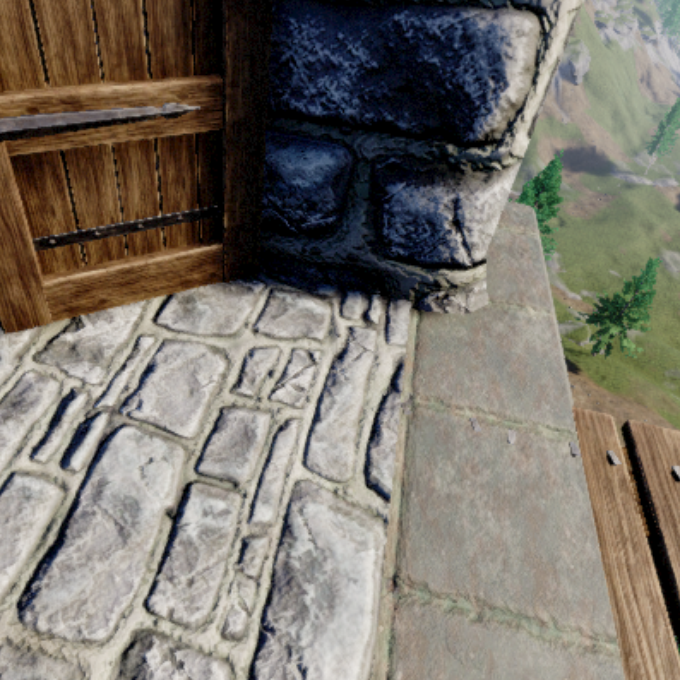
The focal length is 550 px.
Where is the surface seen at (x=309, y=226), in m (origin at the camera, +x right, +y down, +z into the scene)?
(-0.11, -0.38, 1.78)

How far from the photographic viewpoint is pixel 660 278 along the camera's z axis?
6794 cm

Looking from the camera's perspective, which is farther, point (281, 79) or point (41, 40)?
point (281, 79)

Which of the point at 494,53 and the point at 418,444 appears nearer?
the point at 494,53

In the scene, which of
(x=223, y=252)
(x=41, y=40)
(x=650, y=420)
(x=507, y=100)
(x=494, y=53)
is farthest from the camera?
(x=650, y=420)

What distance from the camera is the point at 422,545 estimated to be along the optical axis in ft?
4.59

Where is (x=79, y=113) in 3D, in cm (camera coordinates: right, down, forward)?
(-64, -56, 125)

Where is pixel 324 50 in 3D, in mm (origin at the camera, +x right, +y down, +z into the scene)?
(-42, -770, 1372)

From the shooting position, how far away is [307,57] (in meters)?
1.39

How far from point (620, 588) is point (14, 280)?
1.74 meters

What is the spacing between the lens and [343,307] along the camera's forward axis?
1891 millimetres

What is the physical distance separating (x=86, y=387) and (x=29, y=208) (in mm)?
520

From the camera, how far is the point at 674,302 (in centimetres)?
6469

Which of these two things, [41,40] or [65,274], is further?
[65,274]

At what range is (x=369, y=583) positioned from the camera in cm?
129

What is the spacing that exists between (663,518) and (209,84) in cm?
165

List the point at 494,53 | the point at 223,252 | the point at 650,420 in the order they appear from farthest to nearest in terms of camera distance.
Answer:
the point at 650,420, the point at 223,252, the point at 494,53

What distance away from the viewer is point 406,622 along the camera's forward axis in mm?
1279

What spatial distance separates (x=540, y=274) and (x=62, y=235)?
1.75 metres

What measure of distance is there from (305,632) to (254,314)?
0.94 meters

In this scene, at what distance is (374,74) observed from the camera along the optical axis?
4.59 feet

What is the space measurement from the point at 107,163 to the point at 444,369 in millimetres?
1186

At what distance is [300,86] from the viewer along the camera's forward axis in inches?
57.1
